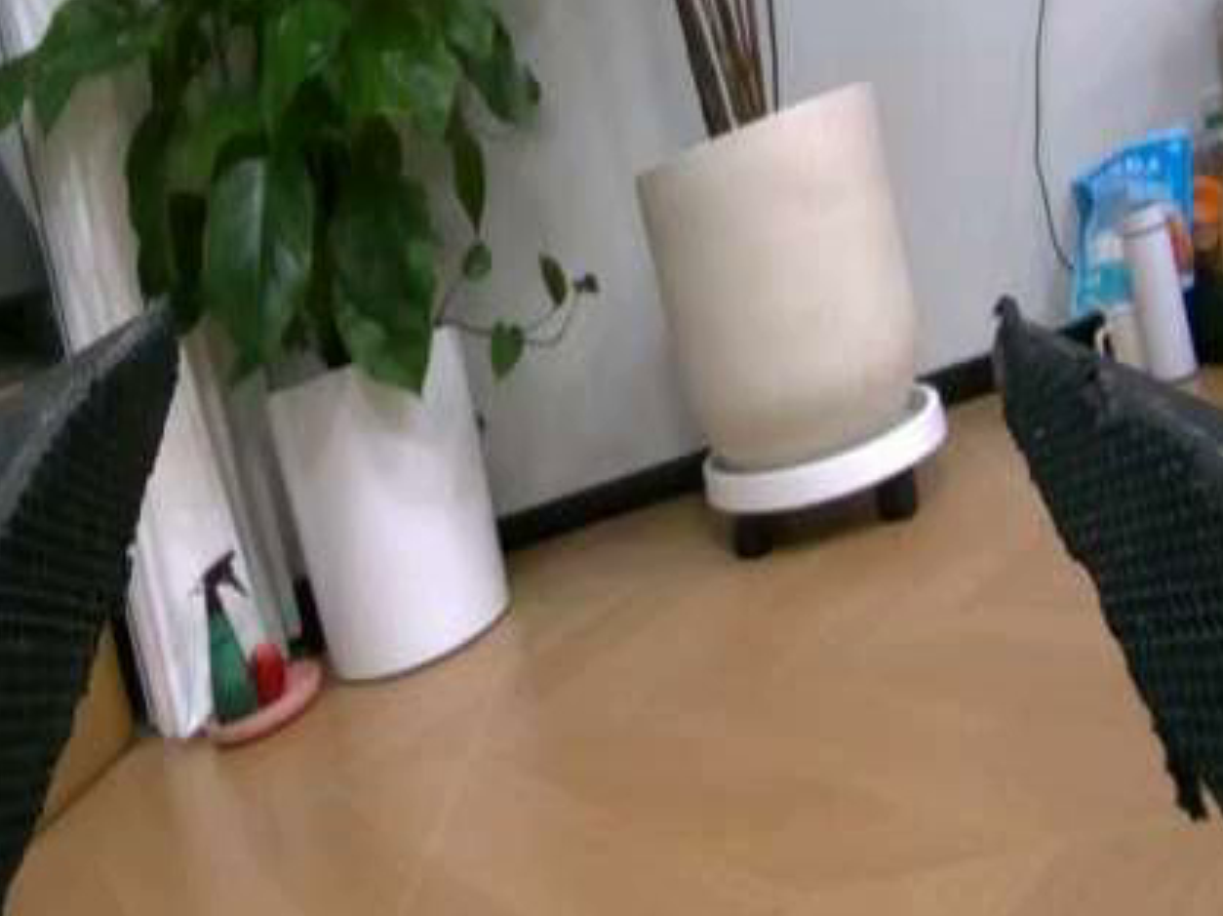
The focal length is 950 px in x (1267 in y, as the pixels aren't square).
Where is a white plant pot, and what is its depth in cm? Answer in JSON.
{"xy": [384, 463], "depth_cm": 163.7}
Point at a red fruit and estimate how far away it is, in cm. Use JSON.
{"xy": [267, 665], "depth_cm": 172.9}
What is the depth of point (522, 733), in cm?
128.0
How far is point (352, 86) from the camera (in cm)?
146.0
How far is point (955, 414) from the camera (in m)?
1.83
